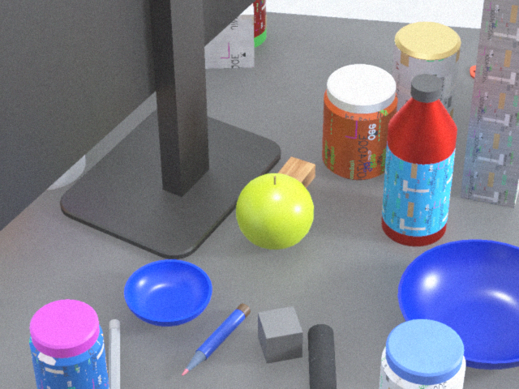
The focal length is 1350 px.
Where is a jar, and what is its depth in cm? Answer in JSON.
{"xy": [422, 357], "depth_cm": 113.9}
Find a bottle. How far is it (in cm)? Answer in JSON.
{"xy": [418, 166], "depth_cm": 133.8}
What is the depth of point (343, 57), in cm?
167.1
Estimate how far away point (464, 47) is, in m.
1.685
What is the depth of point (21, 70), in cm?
116.5
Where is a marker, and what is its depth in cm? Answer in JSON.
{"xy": [218, 336], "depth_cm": 129.6}
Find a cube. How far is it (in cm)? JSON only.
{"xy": [280, 335], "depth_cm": 126.6}
